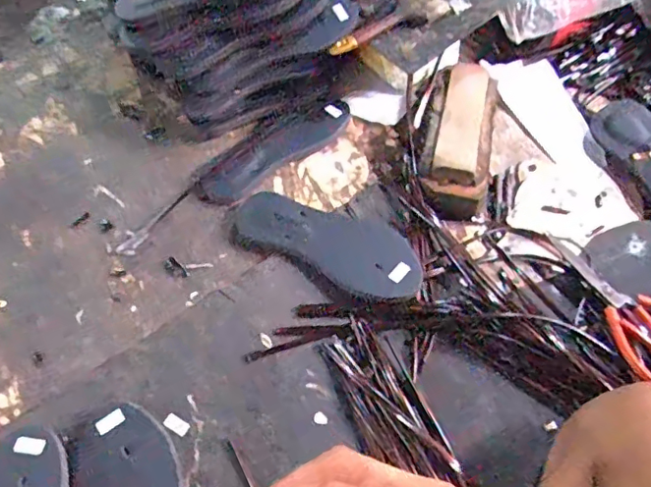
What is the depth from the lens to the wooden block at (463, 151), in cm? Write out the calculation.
Opposite edges: (465, 62), (447, 219)
Actual span parallel to the image plane ≈ 20.5 cm
Span in the image = sqrt((465 - 447)^2 + (219 - 62)^2) = 158 px
Focal length ≈ 540 px
Distance = focal length * actual span / span in the image = 540 * 20.5 / 158 = 70.1 cm
